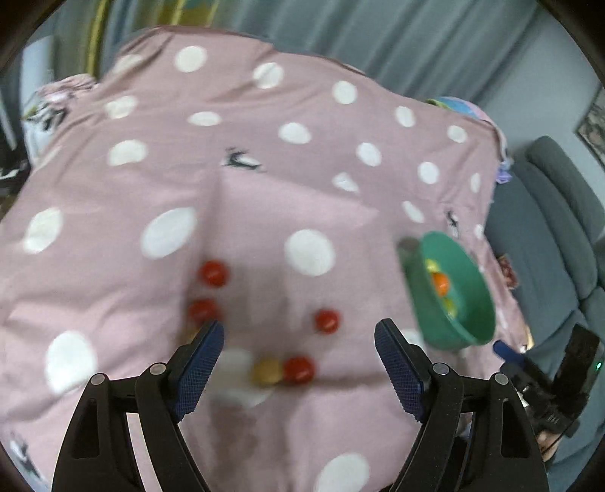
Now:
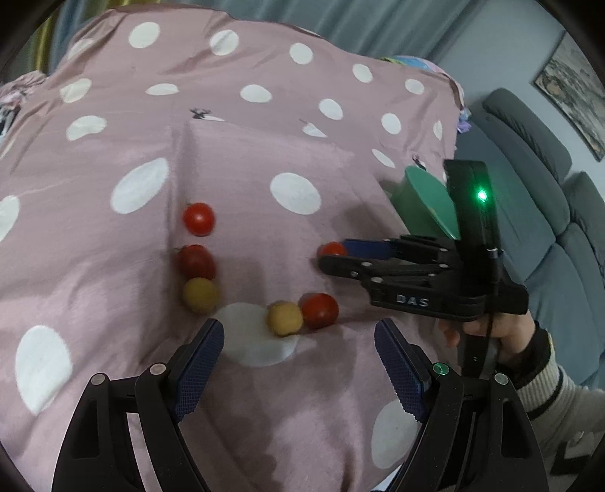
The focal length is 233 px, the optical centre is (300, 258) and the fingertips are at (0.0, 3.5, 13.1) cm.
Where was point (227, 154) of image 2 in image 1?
[252, 205]
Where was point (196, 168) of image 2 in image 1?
[221, 219]
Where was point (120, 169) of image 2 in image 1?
[153, 209]
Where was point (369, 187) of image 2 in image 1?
[383, 252]
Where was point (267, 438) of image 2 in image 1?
[233, 470]
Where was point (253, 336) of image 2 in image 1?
[238, 382]
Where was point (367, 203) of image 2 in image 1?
[377, 268]
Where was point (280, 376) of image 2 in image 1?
[251, 420]
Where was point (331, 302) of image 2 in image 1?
[312, 364]
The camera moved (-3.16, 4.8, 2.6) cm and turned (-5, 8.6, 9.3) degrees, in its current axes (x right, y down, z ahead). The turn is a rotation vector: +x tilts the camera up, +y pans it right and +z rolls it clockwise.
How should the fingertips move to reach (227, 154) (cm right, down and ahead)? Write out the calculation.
In image 1: (252, 205)
Lens distortion: too large to triangulate
Depth by eye ~ 26.0 cm
Right of the camera ~ -9.1 cm
Down from the camera ~ -13.0 cm
From the fingertips = (right, down, depth) - fingertips = (-9.1, -13.0, 26.0) - (0.0, 3.5, 13.1) = (-9.1, -16.5, 12.9) cm
Between the fingers? no
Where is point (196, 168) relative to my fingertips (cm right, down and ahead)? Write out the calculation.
In image 1: (221, 219)
Lens distortion: too large to triangulate
Depth by eye ~ 22.5 cm
Right of the camera ~ -11.4 cm
Down from the camera ~ -9.8 cm
From the fingertips = (right, down, depth) - fingertips = (-11.4, -9.8, 22.5) - (0.0, 3.5, 13.1) = (-11.4, -13.3, 9.4) cm
Between the fingers? no
